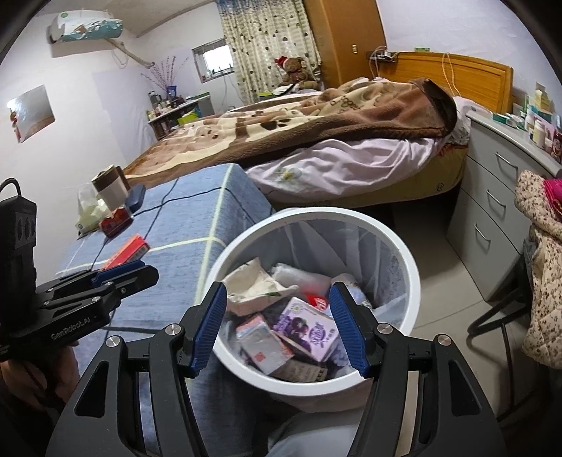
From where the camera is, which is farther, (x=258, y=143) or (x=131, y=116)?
(x=131, y=116)

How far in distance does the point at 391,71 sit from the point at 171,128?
8.022ft

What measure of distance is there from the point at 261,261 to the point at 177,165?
722 mm

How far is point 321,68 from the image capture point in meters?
2.01

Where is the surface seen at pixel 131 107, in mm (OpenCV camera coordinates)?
(-1627, -1426, 1731)

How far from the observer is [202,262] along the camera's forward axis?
0.29 meters

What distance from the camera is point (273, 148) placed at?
620 millimetres

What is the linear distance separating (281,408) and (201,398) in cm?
11.2

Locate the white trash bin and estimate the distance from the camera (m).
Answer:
[403, 253], 0.210 m

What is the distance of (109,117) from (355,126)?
7.242 feet

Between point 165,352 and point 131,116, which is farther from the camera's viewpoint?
point 131,116

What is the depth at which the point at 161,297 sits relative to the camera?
256mm

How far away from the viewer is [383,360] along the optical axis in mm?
55

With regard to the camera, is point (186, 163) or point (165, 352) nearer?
point (165, 352)

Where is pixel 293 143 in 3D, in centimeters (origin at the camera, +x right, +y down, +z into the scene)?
(5.4, -27.1, 61.9)

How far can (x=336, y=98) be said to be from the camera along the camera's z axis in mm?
866

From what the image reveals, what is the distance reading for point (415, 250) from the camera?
777 millimetres

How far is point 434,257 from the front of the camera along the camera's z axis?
725 mm
